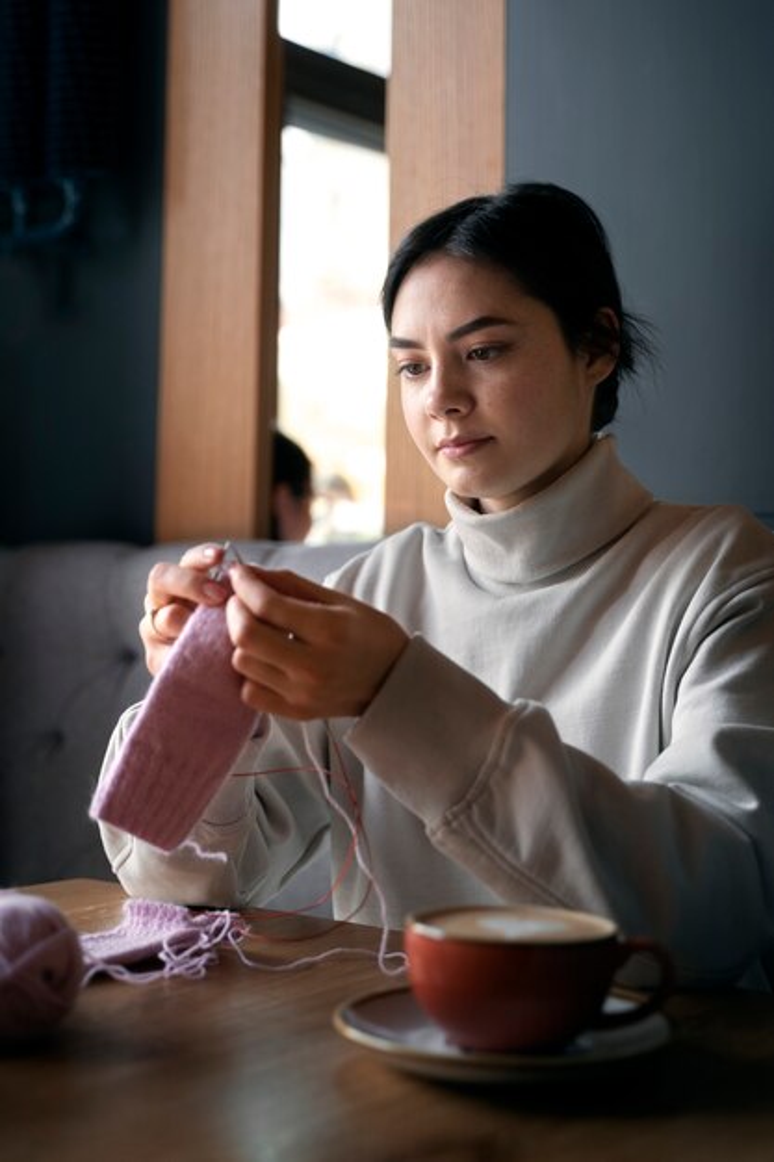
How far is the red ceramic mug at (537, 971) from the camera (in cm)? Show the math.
Opposite edges: (407, 976), (671, 978)
Physical span: about 11.7 cm
Span in the image = sqrt((671 - 407)^2 + (978 - 976)^2) = 264 px
Focal length: about 1430 px
Depth = focal length * physical span / span in the image = 1430 * 11.7 / 264 = 63.4 cm
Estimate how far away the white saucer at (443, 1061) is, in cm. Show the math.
Opposite edges: (333, 1015), (663, 1047)
Physical span: about 15.3 cm
Span in the image = sqrt((663 - 333)^2 + (1047 - 1015)^2) = 332 px
Depth = focal length * physical span / span in the image = 1430 * 15.3 / 332 = 65.9 cm
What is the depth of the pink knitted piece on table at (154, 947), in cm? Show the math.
Opposite edges: (80, 937), (247, 933)
Physical span: about 10.9 cm
Span in the image = sqrt((247 - 80)^2 + (937 - 933)^2) = 167 px
Depth = focal length * physical span / span in the image = 1430 * 10.9 / 167 = 93.3 cm
